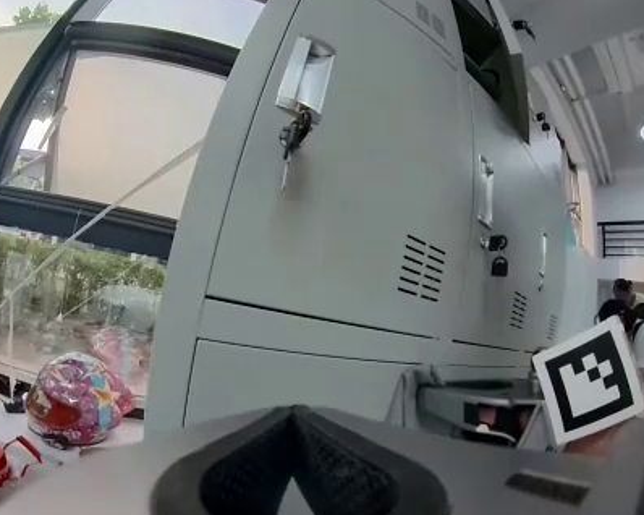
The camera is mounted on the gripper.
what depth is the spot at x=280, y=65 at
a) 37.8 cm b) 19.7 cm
b)
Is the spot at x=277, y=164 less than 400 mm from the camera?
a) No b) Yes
b)
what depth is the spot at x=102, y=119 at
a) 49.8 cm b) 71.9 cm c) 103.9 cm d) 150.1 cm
b)
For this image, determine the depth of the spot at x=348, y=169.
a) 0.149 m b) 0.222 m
b)
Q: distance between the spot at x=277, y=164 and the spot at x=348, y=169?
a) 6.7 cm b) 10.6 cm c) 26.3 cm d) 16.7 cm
a)
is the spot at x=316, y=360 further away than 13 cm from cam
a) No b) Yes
b)
